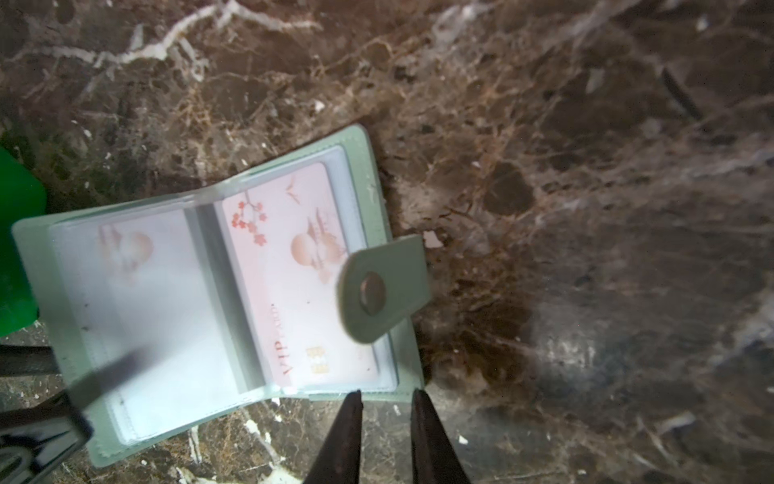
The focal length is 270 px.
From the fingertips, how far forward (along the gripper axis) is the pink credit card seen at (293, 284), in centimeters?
3.8 centimeters from the fingertips.
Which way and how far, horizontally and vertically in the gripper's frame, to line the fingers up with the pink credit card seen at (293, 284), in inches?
Go 1.5 inches left and 0.9 inches up.
